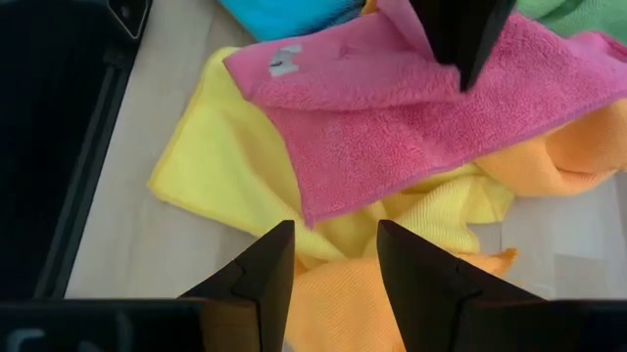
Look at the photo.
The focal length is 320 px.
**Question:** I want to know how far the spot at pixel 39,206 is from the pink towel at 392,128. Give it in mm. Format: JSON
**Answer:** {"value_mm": 269}

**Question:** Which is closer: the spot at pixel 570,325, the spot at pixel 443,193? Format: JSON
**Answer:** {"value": "spot at pixel 570,325"}

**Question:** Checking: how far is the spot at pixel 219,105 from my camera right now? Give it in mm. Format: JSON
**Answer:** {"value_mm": 262}

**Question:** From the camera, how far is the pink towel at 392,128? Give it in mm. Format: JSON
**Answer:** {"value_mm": 201}

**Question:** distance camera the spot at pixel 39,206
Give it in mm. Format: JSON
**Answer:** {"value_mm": 244}

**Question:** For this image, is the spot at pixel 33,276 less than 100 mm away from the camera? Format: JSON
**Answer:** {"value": false}

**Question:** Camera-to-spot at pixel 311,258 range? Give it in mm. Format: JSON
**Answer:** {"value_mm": 215}

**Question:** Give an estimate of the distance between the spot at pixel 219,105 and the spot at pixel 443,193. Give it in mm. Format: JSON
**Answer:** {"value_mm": 186}

